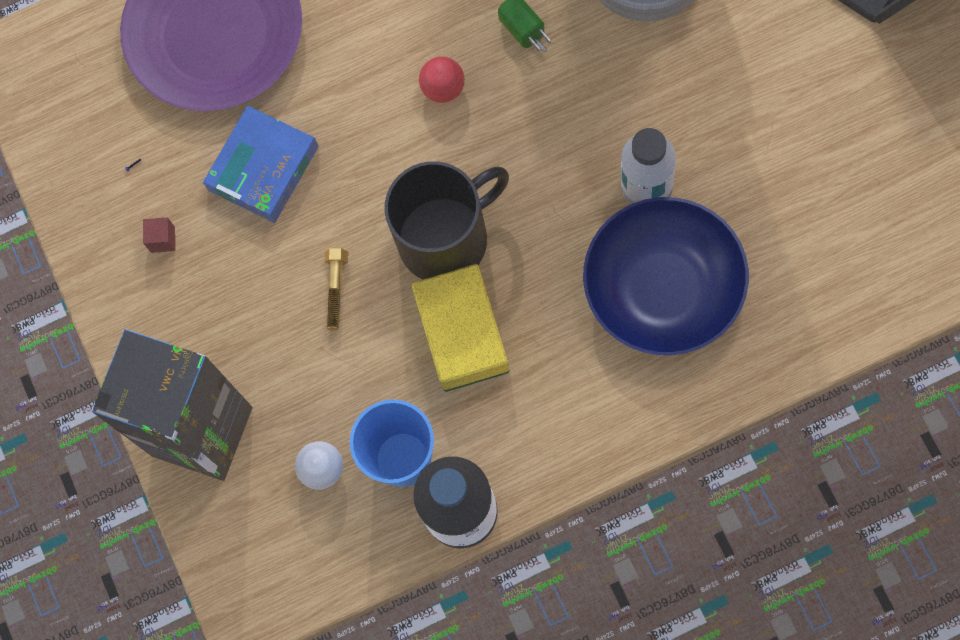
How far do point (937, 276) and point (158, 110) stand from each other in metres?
0.745

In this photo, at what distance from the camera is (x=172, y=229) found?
1.675 m

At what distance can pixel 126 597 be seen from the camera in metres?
2.477

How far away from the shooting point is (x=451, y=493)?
1.466m

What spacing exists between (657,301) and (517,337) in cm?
13.1

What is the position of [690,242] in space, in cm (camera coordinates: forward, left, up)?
(163.9, -19.2, 7.1)

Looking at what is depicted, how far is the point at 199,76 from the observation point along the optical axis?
67.74 inches

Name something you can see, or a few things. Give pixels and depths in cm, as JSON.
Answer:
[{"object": "bottle", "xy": [455, 502], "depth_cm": 146.4}, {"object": "ball", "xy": [318, 465], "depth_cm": 157.4}]

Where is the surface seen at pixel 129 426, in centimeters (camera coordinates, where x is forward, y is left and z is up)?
(145.1, 28.3, -8.6)

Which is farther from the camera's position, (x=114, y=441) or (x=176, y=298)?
(x=114, y=441)

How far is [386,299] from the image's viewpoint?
5.425 feet

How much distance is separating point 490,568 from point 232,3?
3.263 feet

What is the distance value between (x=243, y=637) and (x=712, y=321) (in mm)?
502

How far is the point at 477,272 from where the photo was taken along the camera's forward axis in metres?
1.613

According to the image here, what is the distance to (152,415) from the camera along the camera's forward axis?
1436 millimetres

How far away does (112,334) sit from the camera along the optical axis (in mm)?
1664

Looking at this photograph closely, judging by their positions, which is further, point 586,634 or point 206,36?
point 586,634
